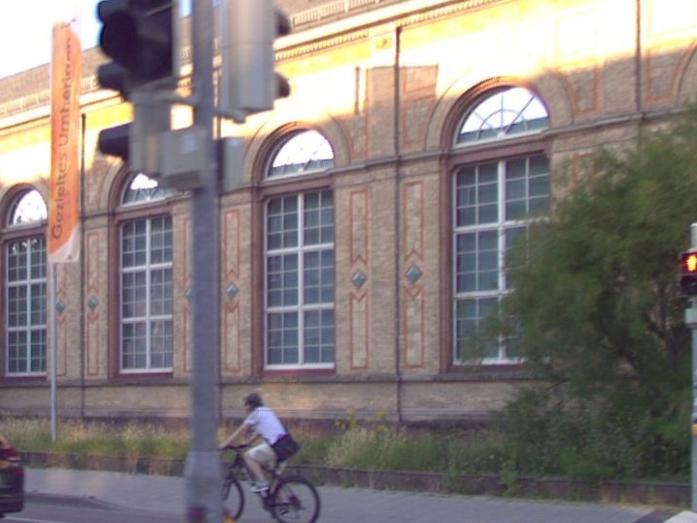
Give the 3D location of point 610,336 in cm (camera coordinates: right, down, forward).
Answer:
(376, 112, 1523)

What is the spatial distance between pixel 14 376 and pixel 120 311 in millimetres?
4759

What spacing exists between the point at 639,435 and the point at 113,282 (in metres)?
16.2

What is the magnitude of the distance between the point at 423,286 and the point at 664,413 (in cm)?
790

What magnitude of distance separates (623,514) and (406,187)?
1086 centimetres

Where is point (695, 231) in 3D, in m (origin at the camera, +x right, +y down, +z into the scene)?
(4.18, -0.30, 13.13)

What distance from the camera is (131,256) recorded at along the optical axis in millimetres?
26440

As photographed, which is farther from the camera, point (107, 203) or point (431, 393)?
point (107, 203)

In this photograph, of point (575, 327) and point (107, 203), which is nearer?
point (575, 327)

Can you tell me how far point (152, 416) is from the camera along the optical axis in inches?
979

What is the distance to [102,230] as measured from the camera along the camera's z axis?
2663 centimetres

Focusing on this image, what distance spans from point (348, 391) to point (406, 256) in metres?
3.19

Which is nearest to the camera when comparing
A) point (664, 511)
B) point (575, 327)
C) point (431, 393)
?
point (664, 511)

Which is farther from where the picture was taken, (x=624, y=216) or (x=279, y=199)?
(x=279, y=199)

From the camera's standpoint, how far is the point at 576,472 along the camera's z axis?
13.8 m

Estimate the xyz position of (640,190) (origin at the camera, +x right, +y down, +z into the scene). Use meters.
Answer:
(3.97, -0.90, 14.83)

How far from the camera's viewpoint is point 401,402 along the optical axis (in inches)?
846

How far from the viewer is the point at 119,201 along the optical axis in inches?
1058

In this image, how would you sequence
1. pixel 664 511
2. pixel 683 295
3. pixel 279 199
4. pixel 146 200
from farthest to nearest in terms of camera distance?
pixel 146 200 → pixel 279 199 → pixel 683 295 → pixel 664 511

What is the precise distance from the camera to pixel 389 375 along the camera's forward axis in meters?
21.7

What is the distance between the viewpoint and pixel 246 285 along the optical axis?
23942 mm

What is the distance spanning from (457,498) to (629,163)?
5351 mm

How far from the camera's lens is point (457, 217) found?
2188 centimetres
